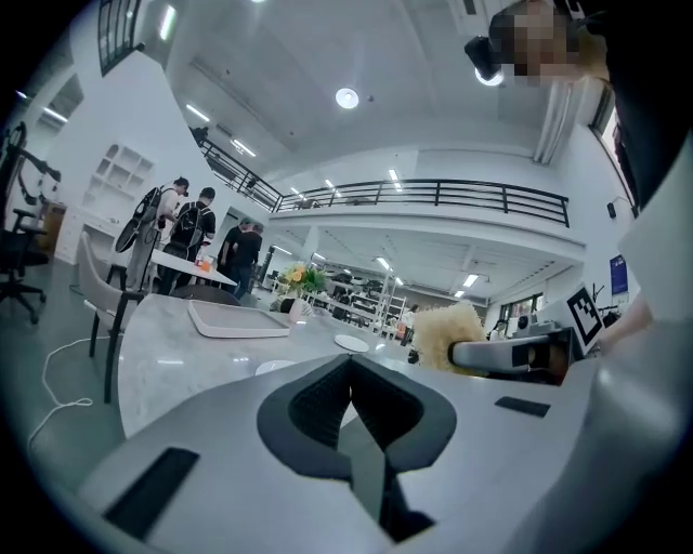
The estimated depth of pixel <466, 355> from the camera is 12 centimetres.
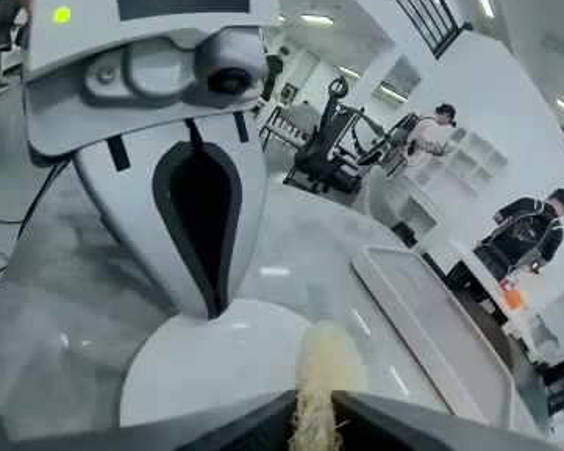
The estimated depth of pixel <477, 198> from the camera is 243 centimetres.
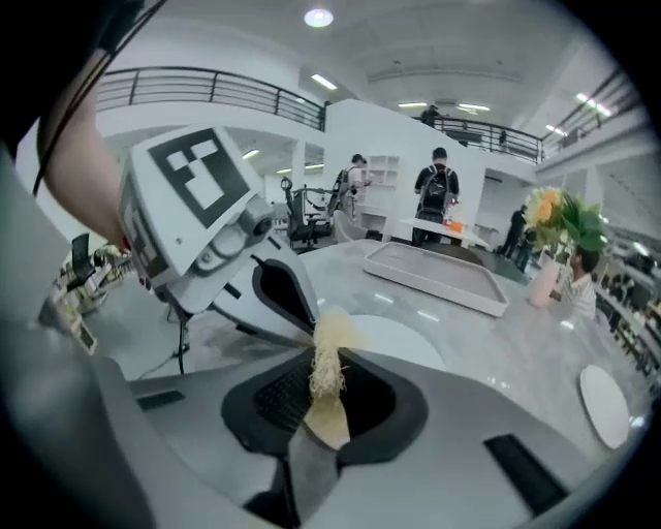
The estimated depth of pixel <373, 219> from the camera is 328 centimetres.
